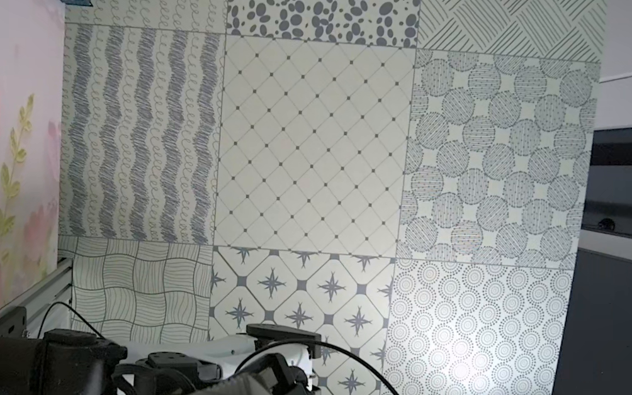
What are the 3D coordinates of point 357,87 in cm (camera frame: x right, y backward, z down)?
(6.7, -81.1, -18.7)

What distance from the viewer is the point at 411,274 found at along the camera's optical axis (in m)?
0.862

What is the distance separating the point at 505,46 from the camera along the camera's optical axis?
0.872 metres

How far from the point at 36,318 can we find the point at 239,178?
401 mm

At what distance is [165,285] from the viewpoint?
757mm

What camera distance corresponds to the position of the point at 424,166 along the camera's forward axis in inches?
33.44

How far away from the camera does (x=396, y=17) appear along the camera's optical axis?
2.690ft

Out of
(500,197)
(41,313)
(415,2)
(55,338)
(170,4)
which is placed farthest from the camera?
(500,197)

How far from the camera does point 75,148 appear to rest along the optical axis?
2.286 ft

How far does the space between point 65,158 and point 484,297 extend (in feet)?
2.723

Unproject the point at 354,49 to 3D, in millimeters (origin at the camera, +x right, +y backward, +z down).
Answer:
(60, -804, -251)

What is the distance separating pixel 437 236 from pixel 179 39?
58.8 centimetres

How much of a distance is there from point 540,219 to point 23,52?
91.5 centimetres

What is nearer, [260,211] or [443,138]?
[260,211]

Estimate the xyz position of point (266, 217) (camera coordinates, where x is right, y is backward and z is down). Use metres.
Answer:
(-0.097, -0.790, 0.034)

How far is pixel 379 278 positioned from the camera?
849mm

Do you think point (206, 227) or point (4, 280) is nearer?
point (4, 280)

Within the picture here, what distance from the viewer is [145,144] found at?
72.8cm

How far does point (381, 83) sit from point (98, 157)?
0.532 metres

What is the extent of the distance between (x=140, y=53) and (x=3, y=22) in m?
0.300

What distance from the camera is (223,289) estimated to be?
783 millimetres

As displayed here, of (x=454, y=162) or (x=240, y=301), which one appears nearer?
(x=240, y=301)

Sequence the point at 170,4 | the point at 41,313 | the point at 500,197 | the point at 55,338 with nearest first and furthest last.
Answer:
the point at 55,338, the point at 41,313, the point at 170,4, the point at 500,197
